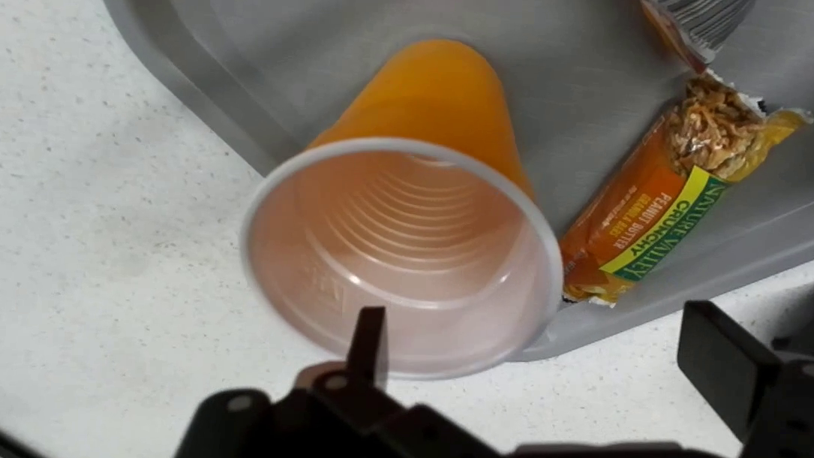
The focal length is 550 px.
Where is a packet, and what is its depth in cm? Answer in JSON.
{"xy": [707, 143], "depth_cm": 22.1}
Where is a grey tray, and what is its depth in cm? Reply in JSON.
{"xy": [267, 64], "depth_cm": 24.5}
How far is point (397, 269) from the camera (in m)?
0.204
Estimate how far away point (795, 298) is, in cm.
30.3
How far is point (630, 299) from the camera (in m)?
0.302
